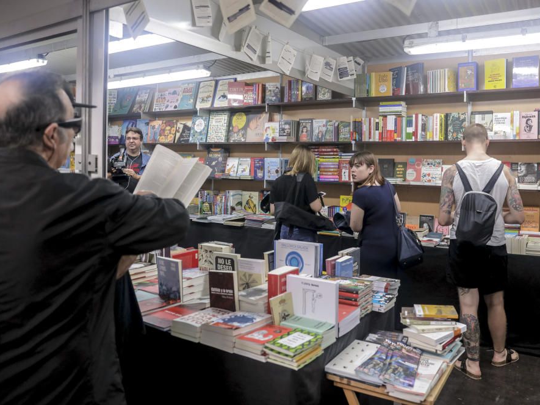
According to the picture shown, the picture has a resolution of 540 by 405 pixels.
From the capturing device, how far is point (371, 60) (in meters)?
5.76

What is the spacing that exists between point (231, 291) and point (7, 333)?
1.20 m

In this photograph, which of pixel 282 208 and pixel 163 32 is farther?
pixel 282 208

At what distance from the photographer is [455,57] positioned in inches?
206

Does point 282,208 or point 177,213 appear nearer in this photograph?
point 177,213

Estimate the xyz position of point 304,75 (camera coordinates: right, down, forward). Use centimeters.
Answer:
(31, -115, 408)

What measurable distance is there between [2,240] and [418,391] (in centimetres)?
158

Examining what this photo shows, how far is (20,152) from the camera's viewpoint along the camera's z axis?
1.15 meters

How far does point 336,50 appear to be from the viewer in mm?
5537

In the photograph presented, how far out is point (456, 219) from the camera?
3442 millimetres

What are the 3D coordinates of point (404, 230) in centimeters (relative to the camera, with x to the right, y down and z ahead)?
(109, 23, 369)

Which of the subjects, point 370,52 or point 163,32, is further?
point 370,52

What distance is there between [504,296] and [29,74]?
13.1 feet

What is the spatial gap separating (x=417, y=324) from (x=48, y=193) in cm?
191

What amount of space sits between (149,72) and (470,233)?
5678 mm

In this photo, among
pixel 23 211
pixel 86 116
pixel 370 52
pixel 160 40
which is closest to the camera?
pixel 23 211

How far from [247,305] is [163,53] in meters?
5.13

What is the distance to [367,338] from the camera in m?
2.33

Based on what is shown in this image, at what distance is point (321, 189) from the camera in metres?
6.05

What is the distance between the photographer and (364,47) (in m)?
5.39

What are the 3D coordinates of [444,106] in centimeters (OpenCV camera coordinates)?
(204, -112, 532)

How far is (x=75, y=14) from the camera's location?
7.40ft

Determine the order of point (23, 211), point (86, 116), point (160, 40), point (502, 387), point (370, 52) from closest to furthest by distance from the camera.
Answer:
point (23, 211), point (86, 116), point (502, 387), point (160, 40), point (370, 52)
